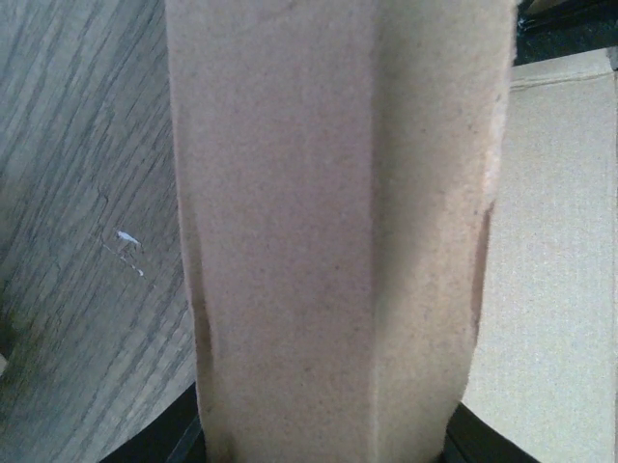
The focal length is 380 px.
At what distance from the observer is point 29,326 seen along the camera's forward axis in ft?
0.634

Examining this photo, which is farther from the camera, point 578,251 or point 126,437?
point 126,437

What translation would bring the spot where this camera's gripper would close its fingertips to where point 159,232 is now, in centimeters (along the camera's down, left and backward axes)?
(-3.6, 7.1, -7.8)

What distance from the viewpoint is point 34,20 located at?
0.549ft

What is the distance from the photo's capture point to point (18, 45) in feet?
0.559

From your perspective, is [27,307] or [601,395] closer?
[601,395]

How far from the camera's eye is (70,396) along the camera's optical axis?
0.643 feet

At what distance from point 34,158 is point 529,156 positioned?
0.717 feet

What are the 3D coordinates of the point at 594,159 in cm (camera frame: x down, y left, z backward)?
(-2.8, -10.6, -14.0)

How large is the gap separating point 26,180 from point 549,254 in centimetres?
23.6

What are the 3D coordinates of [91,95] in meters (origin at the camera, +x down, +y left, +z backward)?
(-0.063, 0.100, -0.168)

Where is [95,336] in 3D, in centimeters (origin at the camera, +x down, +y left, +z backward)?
(5.1, 10.9, -18.8)

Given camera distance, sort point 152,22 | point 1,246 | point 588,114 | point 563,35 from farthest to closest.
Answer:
1. point 1,246
2. point 152,22
3. point 588,114
4. point 563,35

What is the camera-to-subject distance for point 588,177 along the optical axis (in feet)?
0.465

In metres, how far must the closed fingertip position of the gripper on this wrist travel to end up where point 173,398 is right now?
0.124

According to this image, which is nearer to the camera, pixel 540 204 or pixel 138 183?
pixel 540 204

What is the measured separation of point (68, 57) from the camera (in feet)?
0.549

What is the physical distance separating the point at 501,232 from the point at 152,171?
0.151m

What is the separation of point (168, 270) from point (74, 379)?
8.3 centimetres

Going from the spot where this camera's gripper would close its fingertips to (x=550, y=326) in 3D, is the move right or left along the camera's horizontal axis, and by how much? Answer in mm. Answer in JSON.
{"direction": "right", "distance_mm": 96}

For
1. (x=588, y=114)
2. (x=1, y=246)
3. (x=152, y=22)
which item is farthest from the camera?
(x=1, y=246)

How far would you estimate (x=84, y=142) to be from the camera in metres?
0.173

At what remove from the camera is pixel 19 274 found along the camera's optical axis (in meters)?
0.189

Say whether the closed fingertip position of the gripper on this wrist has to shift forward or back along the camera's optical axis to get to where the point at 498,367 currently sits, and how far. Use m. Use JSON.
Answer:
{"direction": "forward", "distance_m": 0.062}

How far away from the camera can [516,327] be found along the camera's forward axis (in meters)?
0.154

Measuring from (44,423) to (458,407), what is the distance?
231mm
